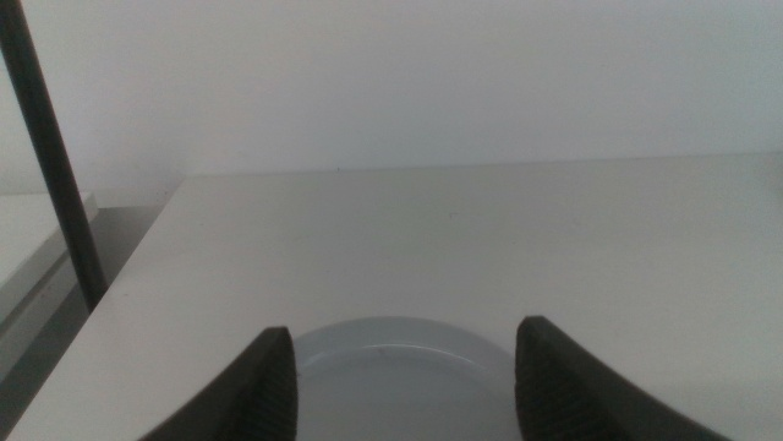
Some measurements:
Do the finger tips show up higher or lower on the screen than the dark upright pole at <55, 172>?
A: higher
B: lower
B: lower
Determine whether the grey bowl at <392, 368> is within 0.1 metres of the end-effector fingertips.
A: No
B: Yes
A: No
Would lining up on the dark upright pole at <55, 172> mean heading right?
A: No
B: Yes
A: No
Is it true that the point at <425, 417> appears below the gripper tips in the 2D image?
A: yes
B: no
A: yes
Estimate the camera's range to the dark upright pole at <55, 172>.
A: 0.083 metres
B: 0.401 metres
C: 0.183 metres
B: 0.401 metres
